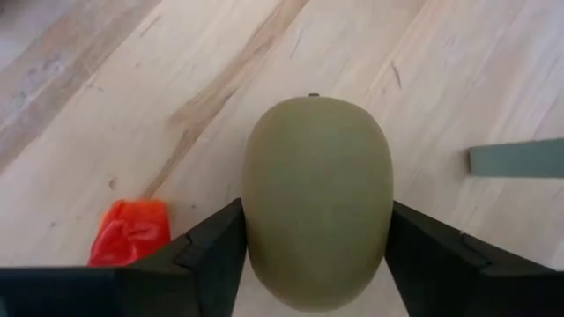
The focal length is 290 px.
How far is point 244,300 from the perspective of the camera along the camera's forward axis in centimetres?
12.3

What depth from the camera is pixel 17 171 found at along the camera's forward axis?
108mm

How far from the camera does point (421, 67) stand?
0.15 m

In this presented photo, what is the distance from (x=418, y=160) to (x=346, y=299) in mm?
85

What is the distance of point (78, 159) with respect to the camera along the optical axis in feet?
0.37

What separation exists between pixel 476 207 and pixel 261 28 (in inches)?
5.63

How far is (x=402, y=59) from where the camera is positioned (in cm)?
14.6

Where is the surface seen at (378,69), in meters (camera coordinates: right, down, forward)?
(0.048, -0.046, 0.143)

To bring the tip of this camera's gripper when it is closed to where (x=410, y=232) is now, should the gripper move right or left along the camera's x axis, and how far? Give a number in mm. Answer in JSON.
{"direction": "right", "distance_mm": 26}

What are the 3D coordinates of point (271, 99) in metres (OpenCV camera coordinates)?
(-0.005, -0.028, 0.130)

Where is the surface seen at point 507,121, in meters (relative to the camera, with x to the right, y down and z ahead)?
(0.125, -0.022, 0.158)

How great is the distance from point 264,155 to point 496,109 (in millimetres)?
145

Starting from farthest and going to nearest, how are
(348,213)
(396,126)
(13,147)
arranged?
(396,126), (13,147), (348,213)

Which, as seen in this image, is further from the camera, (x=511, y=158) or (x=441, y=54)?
(x=441, y=54)

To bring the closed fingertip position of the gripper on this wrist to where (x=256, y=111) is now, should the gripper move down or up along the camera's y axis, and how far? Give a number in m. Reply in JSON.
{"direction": "up", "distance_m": 0.041}

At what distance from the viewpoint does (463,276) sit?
0.197 ft

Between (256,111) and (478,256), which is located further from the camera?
(256,111)

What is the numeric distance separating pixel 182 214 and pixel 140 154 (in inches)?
1.20

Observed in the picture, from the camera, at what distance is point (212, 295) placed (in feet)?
0.22

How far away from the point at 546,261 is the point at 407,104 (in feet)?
0.39

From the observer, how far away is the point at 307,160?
83 millimetres

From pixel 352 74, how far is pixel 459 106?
0.06m

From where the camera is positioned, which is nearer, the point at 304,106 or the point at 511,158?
the point at 304,106

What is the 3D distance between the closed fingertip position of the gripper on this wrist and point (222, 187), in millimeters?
40

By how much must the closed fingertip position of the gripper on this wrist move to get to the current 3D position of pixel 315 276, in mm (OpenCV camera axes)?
(-1, 17, -24)

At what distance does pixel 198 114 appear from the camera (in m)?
0.12

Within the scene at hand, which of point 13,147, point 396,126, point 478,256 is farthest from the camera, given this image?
point 396,126
